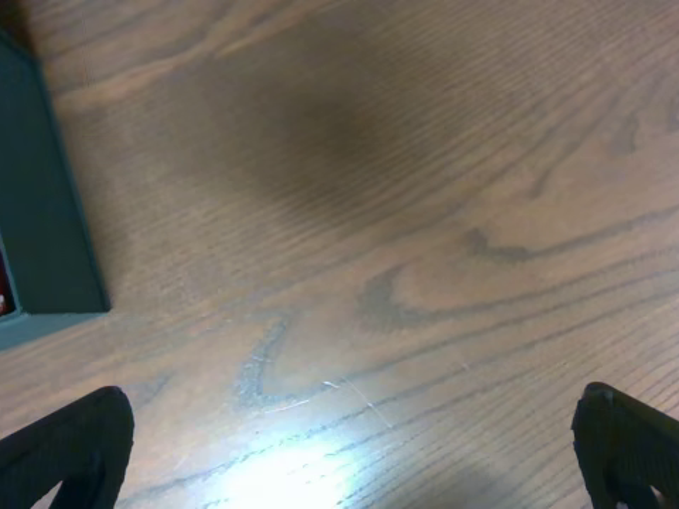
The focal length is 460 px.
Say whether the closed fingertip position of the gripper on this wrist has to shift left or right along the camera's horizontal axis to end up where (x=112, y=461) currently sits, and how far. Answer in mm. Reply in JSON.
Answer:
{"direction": "left", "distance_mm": 46}

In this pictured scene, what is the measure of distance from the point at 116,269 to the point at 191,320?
59 millimetres

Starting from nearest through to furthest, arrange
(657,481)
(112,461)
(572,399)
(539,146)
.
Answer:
(657,481) → (112,461) → (572,399) → (539,146)

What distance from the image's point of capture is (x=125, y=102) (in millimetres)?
309

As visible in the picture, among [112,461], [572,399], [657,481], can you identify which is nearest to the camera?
[657,481]

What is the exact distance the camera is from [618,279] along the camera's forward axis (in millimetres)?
294

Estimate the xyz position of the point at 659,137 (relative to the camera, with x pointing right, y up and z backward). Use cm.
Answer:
(21.9, 8.0, -30.6)

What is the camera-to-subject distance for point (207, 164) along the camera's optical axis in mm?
304

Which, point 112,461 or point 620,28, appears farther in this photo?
point 620,28

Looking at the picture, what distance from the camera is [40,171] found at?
0.269 metres

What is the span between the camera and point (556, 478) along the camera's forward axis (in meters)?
0.279

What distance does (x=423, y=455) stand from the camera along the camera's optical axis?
0.282 m

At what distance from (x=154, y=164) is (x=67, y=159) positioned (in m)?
0.058

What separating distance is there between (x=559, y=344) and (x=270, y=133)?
232mm

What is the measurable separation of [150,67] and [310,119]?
0.115m

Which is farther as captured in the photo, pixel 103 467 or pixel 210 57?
pixel 210 57

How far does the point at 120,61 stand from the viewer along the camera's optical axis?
31.3 cm

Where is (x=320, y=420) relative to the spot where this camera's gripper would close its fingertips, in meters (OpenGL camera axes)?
(-0.013, -0.068, -0.189)

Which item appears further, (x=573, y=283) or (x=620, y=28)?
(x=620, y=28)

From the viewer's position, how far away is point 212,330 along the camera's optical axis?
0.955 feet

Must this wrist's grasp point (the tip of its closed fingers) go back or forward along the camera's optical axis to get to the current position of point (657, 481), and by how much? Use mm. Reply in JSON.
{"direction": "back", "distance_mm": 26}

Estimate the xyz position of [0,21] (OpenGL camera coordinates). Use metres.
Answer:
(-0.232, 0.160, -0.316)

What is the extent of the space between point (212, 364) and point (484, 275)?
7.15 inches

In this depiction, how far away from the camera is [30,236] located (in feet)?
0.782

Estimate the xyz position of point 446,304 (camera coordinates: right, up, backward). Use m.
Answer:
(0.069, -0.032, -0.293)

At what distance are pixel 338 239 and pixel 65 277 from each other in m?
0.159

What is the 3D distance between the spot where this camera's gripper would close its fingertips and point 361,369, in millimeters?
197
